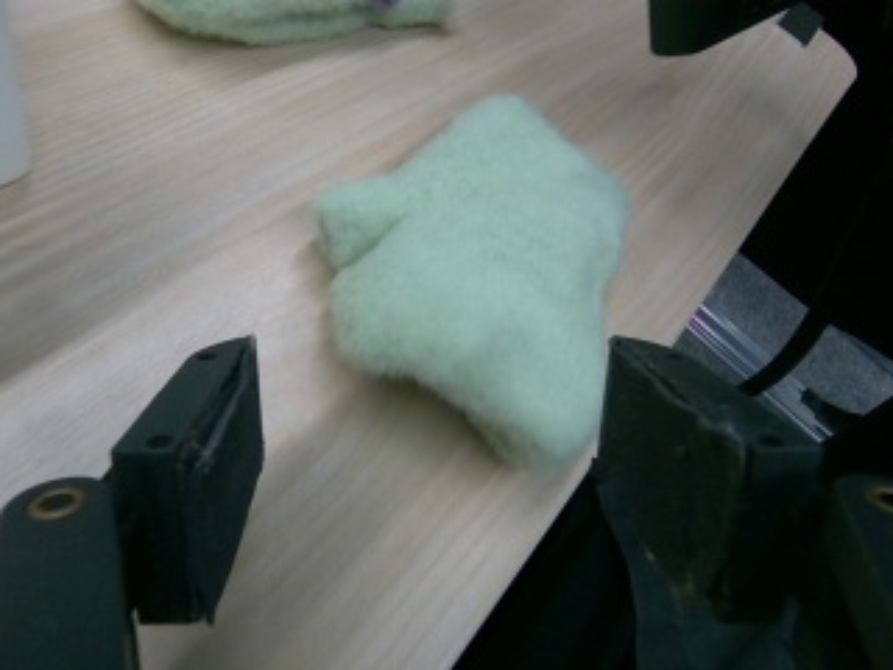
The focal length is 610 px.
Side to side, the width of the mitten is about 3 inches.
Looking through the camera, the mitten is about 6 inches away.
